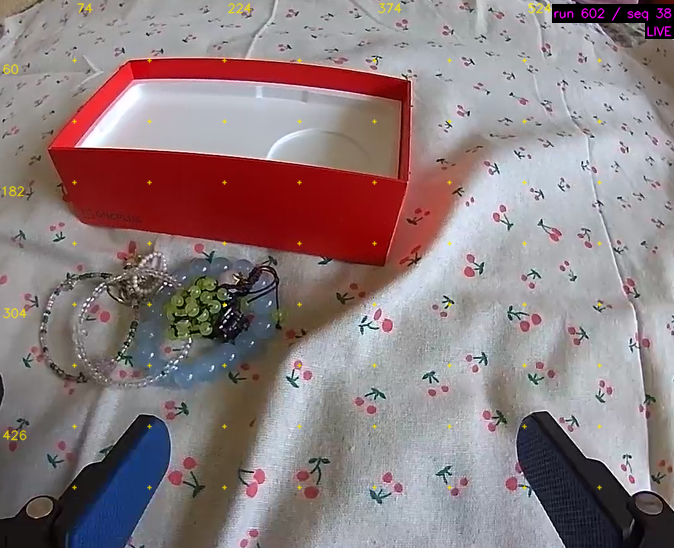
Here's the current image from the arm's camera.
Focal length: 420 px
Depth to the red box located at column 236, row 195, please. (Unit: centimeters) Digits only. 18.3
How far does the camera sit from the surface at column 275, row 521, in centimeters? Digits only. 14.0
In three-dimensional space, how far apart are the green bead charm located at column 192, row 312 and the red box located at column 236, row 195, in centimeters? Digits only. 5.6
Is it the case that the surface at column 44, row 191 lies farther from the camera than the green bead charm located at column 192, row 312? yes
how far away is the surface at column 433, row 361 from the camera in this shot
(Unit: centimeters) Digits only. 18.5
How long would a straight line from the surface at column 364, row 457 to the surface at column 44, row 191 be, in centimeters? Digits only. 24.0
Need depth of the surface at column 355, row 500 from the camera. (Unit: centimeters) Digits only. 14.5
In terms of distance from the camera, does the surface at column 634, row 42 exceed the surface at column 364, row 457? yes
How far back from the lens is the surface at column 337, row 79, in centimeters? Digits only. 22.1
